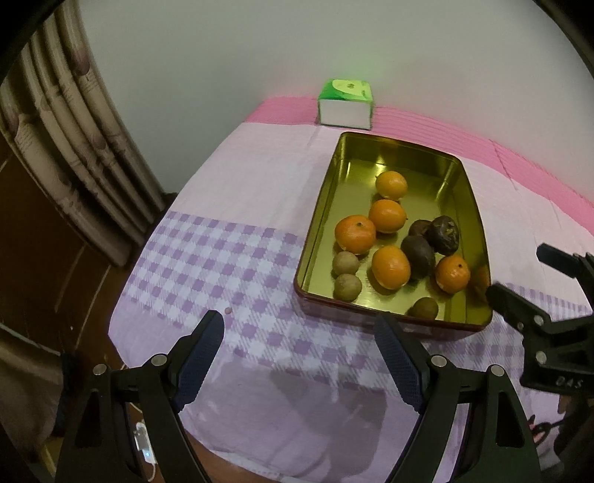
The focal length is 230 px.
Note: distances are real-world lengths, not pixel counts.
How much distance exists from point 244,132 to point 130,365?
0.42 meters

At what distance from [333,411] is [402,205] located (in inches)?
9.43

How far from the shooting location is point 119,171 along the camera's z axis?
68.7 cm

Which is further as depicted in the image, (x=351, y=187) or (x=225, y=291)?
(x=351, y=187)

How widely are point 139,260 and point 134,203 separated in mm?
807

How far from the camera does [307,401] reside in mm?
162

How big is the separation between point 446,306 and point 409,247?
7.6 centimetres

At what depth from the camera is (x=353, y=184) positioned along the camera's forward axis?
282 mm

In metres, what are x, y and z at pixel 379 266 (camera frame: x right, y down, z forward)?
(0.073, 0.014, 0.194)

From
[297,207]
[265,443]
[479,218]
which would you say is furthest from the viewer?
[297,207]

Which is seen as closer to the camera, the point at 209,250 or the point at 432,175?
the point at 209,250

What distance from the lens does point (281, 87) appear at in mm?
443

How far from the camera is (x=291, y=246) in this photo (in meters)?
0.24

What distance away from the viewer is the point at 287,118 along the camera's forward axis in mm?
402

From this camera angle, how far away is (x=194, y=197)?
297 mm

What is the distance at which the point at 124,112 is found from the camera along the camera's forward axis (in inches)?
22.25

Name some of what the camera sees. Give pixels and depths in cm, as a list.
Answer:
- tin (316,223): 21.1 cm
- tissue box (345,106): 33.3 cm
- cloth (208,260): 24.1 cm

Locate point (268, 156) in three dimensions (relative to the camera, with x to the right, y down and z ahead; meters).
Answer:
(-0.046, -0.145, 0.331)
